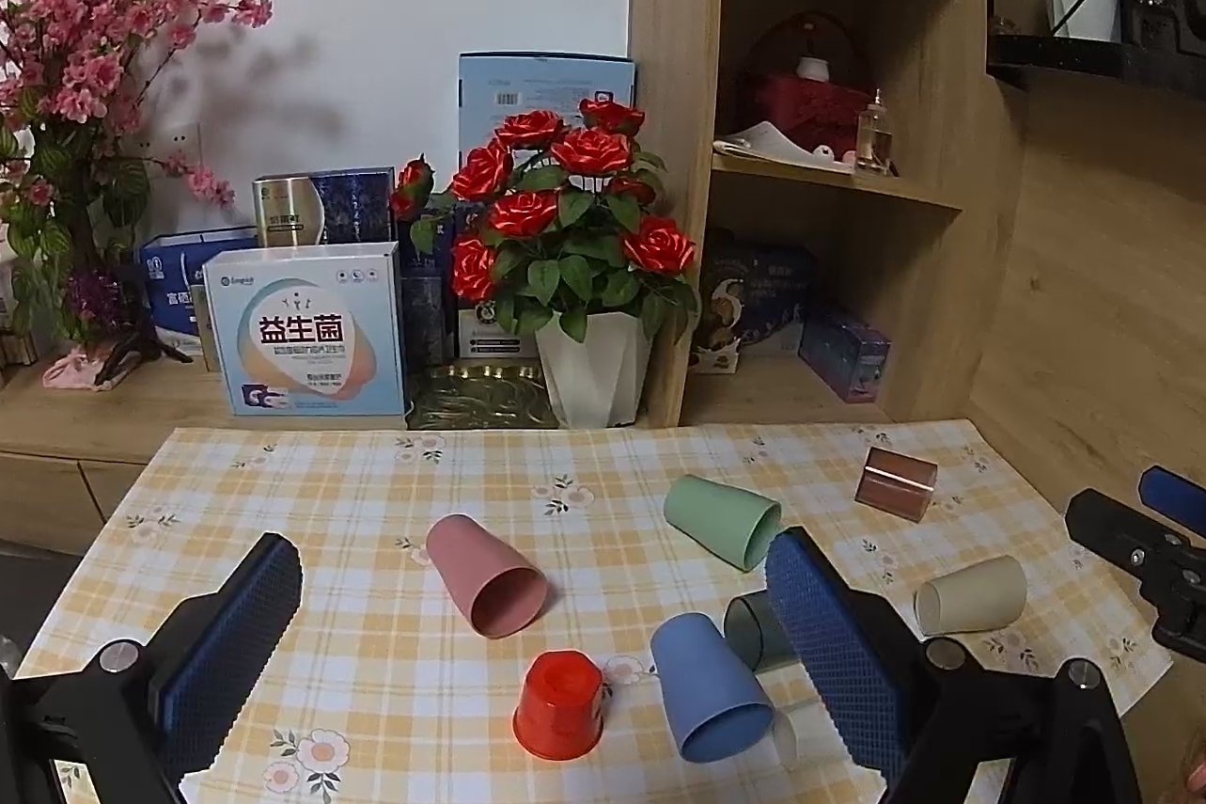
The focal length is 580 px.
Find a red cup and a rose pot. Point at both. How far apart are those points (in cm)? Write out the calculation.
Red cup: at (558, 703), depth ≈ 31.7 cm
Rose pot: at (591, 365), depth ≈ 71.2 cm
Offset in the image plane ≈ 22.0 cm
Depth offset = 71.2 - 31.7 = 39.5 cm
Straight-line distance = √(offset in the image plane² + depth offset²) = √(22.0² + 39.5²) = 45.2 cm
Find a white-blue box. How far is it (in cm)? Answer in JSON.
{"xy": [305, 346], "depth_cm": 75.3}
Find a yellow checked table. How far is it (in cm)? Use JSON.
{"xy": [347, 525], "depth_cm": 55.9}
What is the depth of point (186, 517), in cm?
54.0
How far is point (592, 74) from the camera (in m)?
0.805
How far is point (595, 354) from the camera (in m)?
0.702
